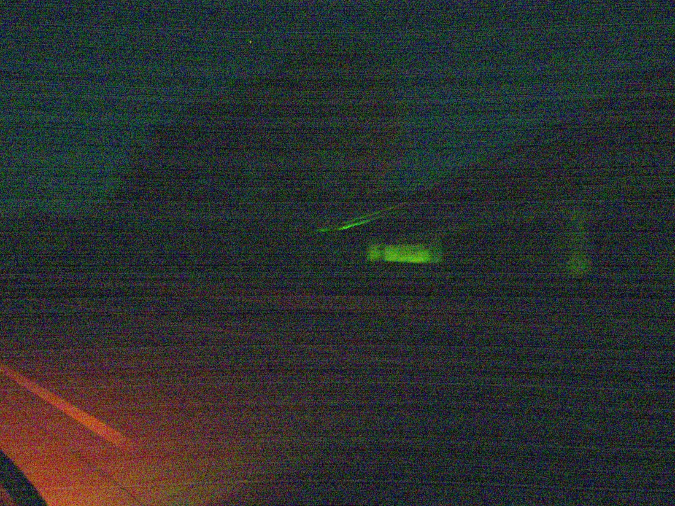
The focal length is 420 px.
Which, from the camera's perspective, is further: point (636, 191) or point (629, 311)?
point (636, 191)

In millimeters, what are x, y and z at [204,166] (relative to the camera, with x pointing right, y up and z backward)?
(-11477, 7246, -36239)

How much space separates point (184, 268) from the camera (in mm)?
44164

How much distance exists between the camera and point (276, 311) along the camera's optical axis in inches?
358

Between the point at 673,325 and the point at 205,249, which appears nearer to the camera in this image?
the point at 673,325

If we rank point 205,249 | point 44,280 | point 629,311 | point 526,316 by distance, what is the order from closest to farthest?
point 629,311, point 526,316, point 44,280, point 205,249

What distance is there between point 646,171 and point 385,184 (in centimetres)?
1834

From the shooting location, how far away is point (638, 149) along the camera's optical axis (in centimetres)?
1470

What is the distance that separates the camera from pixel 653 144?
14.1 metres

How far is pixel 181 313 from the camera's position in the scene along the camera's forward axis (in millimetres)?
10351

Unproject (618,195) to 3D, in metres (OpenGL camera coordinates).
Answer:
(14.10, 2.84, -21.30)

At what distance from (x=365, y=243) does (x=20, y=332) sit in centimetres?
3285

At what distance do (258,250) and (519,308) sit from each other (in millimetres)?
40163

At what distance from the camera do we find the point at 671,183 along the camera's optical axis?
62.0 feet

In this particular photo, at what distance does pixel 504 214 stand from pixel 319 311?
844 inches

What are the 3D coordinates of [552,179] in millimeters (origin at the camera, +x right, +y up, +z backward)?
(9807, 3276, -19348)

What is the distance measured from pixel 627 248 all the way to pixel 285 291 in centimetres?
3186

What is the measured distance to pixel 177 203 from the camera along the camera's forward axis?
3514 cm

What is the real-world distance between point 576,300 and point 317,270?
89.8 feet

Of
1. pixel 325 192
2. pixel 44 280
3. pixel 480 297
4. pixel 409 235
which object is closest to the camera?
pixel 480 297

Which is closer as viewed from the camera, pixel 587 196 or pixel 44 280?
pixel 44 280

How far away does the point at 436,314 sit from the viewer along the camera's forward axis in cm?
650

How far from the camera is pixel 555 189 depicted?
763 inches
